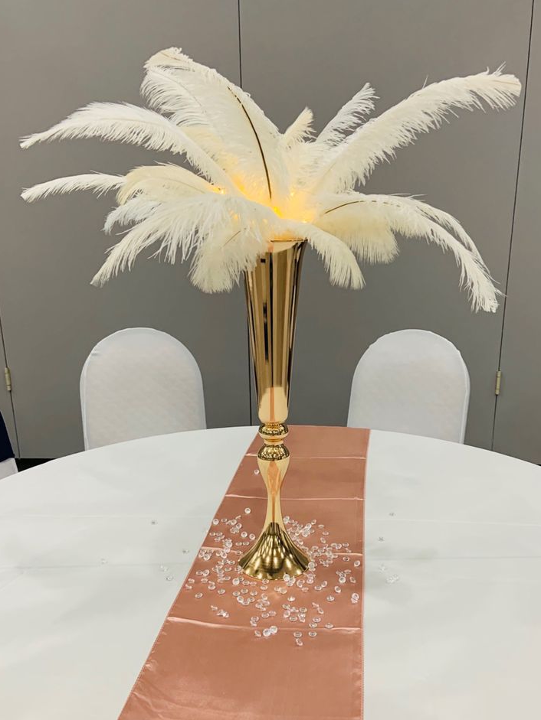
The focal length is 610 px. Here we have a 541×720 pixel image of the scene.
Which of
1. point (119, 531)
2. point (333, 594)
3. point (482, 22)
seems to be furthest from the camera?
point (482, 22)

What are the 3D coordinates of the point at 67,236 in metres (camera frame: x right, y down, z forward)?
(-0.93, -0.56, 2.80)

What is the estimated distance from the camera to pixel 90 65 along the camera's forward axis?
8.52 ft

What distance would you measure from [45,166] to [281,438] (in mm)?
2213

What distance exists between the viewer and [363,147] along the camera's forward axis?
0.95 m

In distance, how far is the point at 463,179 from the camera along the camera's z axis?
8.63ft

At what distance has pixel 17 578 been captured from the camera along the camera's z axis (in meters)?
1.07

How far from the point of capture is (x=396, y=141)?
964 millimetres

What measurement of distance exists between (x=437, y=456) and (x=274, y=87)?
1.81 meters

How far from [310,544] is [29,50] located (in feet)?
8.08

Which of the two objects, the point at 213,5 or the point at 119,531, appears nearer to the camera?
the point at 119,531

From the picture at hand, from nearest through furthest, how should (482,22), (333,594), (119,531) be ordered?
1. (333,594)
2. (119,531)
3. (482,22)

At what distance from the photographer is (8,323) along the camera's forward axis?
2919mm

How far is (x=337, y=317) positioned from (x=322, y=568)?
1851 millimetres

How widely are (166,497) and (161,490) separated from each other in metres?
0.04

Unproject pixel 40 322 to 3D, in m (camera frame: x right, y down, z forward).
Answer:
(-1.09, -0.18, 2.91)

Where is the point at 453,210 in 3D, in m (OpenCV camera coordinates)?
(0.80, -0.66, 2.68)

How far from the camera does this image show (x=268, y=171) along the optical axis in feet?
3.01

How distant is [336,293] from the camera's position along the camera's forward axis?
2.80m

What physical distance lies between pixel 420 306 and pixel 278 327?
1.95 meters

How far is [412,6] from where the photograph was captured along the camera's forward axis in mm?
2467

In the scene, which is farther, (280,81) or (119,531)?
(280,81)

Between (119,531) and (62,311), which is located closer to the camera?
(119,531)
